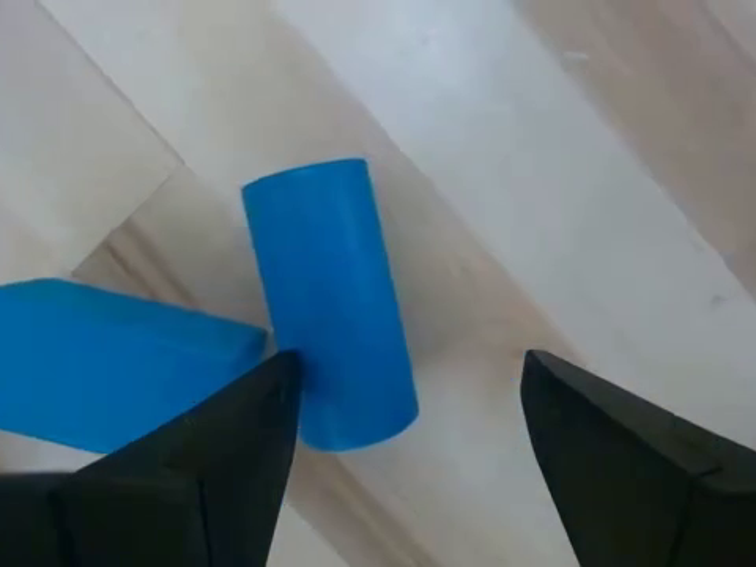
[request] Would the claim 'the bar seen at 90,370 sits to the left of the cylinder seen at 328,298 from the camera's view' be accurate?
[reply] yes
[request] To have a horizontal scan of the image reach the bar seen at 90,370 only after the cylinder seen at 328,298, should it begin at the left or right edge?
[reply] right
